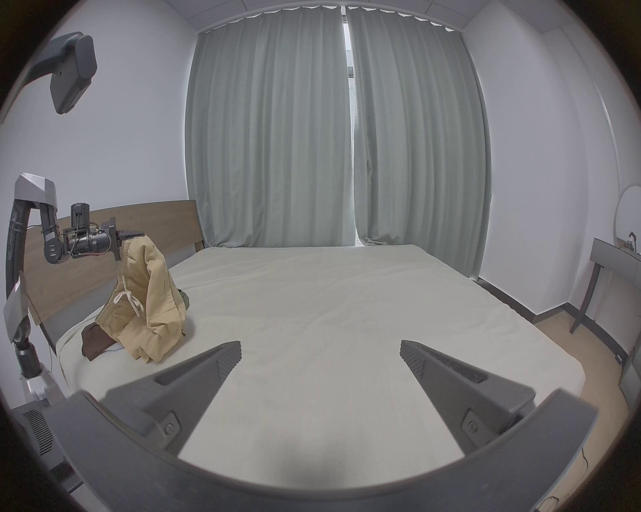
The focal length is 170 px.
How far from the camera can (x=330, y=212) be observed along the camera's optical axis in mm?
1410

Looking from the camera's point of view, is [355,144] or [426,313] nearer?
[426,313]

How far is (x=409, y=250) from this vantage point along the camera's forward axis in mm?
1272

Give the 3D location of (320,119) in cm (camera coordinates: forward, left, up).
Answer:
(114.3, 0.2, 108.0)

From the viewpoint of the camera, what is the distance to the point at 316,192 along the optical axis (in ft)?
4.406

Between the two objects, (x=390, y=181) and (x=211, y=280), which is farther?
(x=390, y=181)

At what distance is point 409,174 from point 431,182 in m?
0.216

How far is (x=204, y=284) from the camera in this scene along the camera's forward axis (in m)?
0.789

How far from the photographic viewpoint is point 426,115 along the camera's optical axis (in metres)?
1.052

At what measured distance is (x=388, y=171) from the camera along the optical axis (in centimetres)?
122.9

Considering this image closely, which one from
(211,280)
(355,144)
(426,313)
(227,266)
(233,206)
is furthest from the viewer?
(233,206)

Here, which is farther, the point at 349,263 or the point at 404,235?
the point at 404,235

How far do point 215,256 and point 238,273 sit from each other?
484mm

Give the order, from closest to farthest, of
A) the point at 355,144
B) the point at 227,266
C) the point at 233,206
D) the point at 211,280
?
the point at 211,280 → the point at 227,266 → the point at 355,144 → the point at 233,206

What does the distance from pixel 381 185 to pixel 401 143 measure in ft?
1.280

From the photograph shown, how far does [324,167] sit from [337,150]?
0.172 metres

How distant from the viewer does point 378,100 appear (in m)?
1.032

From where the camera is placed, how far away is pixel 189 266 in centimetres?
103.6

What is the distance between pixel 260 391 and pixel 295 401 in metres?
0.080

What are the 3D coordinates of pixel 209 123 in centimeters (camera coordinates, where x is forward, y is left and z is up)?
(112.6, 97.7, 117.1)

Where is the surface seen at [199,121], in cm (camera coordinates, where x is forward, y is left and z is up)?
(111.5, 109.6, 122.3)

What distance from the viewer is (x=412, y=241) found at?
145.2 centimetres

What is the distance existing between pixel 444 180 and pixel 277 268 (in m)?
1.497
